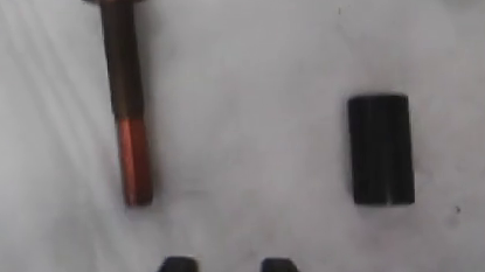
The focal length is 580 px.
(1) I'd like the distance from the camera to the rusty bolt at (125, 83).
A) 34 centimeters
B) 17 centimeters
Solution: B
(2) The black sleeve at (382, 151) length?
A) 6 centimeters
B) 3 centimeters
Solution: B
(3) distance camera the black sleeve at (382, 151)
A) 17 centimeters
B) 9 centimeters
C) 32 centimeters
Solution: A
